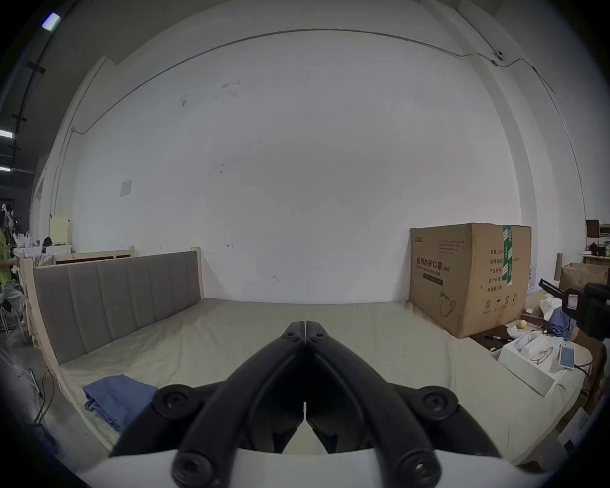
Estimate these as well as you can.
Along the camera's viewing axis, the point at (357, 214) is 1.19 m out.
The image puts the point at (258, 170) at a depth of 1.24 m.
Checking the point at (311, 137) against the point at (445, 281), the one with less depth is the point at (445, 281).
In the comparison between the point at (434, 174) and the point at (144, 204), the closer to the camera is the point at (434, 174).
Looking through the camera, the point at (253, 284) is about 1.27 m away.
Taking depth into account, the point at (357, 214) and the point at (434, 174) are 0.69 m apart.
